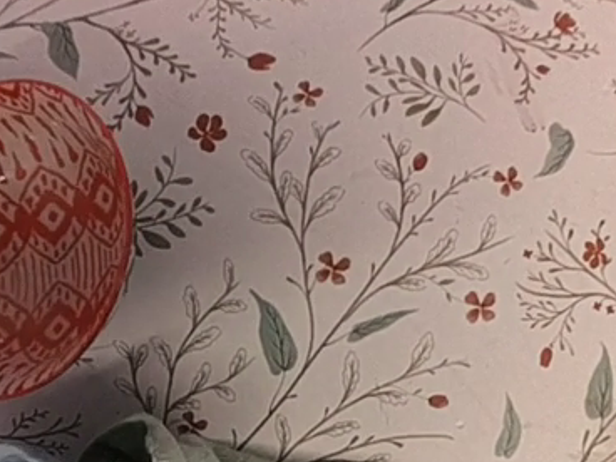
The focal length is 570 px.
<question>Give me the depth of pixel (x=30, y=379). Measure in centimeters. Return JSON.</question>
<answer>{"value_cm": 17.6}</answer>
<question>Tell me how far into the scene pixel (x=407, y=17) sits, measured from the camera. Measure in centimeters. Return JSON.</question>
<answer>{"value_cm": 24.5}</answer>
<question>Find the real distance, not the image one, between pixel (x=606, y=312) and pixel (x=596, y=71). Measure in centimeters. Return JSON.</question>
<answer>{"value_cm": 11.1}</answer>
<question>What distance is pixel (x=596, y=71) from the camera at (centimeters)? Return JSON.</question>
<answer>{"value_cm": 23.8}</answer>
